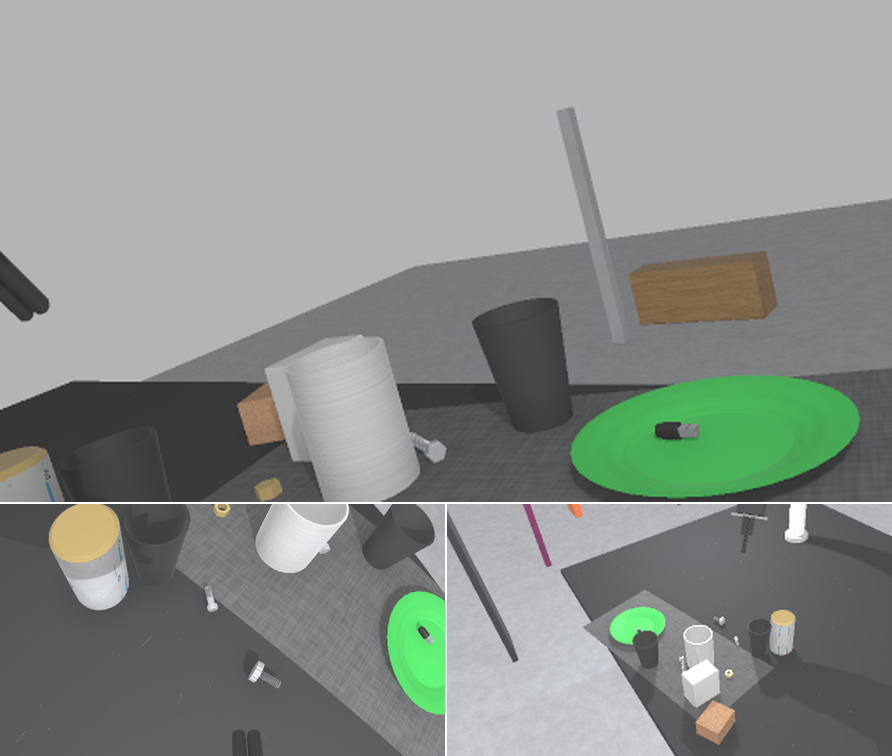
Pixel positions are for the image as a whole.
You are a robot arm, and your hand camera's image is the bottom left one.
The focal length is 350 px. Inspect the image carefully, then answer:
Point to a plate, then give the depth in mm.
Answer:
[435, 663], 442 mm

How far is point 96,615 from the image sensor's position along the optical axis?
384mm

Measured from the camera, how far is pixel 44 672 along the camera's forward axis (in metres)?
0.354

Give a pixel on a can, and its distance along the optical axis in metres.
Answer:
(91, 554), 0.276 metres

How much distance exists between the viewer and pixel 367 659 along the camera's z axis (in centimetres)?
42.7

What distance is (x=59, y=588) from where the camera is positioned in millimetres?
386

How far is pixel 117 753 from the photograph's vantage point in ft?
1.121

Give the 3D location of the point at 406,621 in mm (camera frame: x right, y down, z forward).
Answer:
(262, -18, 447)

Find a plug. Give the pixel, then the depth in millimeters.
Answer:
[425,635], 440 millimeters

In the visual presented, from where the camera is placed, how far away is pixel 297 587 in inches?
17.27

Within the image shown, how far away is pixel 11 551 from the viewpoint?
15.35 inches

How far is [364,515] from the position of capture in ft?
1.662

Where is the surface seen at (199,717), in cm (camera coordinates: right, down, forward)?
(-2.5, 9.6, 36.9)

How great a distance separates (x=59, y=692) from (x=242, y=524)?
313mm

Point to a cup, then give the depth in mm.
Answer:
(393, 539), 402 mm

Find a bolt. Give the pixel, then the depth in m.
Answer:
[210, 600], 0.402 m

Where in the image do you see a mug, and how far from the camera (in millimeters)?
(295,534), 363 millimeters
